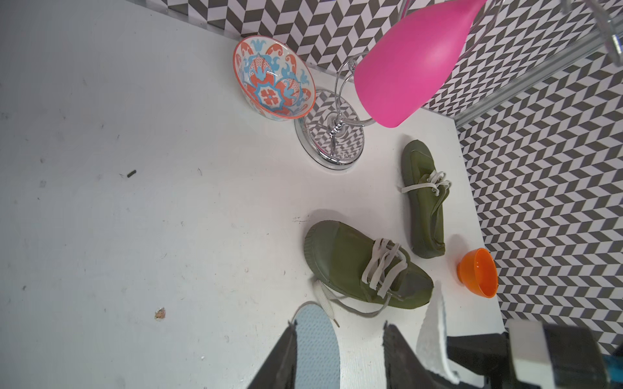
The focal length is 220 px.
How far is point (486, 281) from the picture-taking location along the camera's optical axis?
0.54 m

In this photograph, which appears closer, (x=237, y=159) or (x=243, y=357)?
(x=243, y=357)

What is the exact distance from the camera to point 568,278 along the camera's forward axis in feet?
1.80

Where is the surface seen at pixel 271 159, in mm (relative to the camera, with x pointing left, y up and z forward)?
(89, 71, 364)

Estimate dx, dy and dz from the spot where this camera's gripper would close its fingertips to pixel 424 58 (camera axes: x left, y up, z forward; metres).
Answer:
(-0.092, 0.177, 0.107)

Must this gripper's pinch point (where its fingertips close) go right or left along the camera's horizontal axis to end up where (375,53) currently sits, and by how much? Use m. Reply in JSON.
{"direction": "right", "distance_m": 0.052}

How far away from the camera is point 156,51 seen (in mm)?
309

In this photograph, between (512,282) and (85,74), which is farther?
(512,282)

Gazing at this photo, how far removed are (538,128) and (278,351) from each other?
83.3 centimetres

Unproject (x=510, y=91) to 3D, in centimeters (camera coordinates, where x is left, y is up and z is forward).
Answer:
(-54.7, 31.6, 64.5)

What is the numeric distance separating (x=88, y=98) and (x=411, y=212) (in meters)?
0.55

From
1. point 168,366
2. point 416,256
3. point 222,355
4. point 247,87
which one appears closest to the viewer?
point 168,366

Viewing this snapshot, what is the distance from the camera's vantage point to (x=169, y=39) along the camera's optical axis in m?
0.32

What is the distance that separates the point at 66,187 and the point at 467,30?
1.370 feet

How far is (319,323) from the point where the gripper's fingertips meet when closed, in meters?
0.26

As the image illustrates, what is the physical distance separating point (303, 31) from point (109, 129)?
0.33 meters

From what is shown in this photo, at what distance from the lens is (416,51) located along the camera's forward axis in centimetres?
20.1

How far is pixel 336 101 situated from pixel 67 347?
45.5cm

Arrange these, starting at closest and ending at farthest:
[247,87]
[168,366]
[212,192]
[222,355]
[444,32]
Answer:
[444,32]
[168,366]
[222,355]
[212,192]
[247,87]

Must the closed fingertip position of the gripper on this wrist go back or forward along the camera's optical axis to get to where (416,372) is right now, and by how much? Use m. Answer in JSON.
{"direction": "back", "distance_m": 0.030}

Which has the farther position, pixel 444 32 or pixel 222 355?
pixel 222 355

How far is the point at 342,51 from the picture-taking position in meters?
0.44

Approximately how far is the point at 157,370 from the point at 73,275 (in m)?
0.12

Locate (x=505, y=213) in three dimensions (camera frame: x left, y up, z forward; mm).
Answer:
(-543, -24, 658)

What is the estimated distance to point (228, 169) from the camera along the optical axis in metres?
0.32

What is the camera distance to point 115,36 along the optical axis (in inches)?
11.30

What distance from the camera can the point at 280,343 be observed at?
3.08 inches
